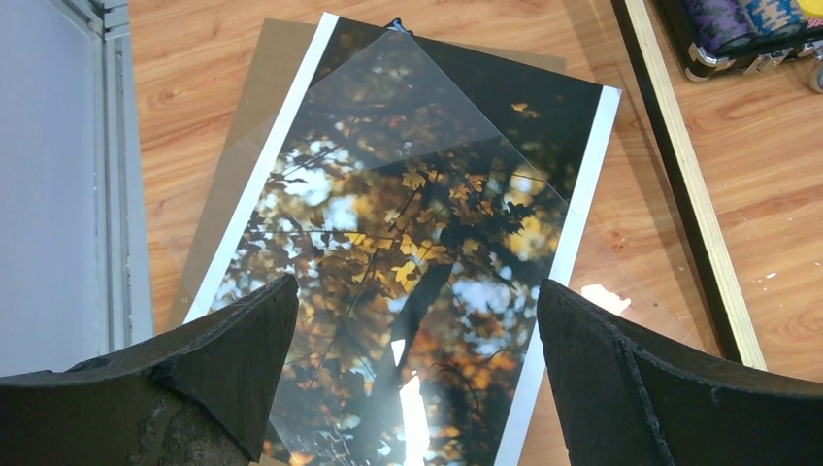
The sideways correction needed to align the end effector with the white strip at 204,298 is 19 cm to the left.
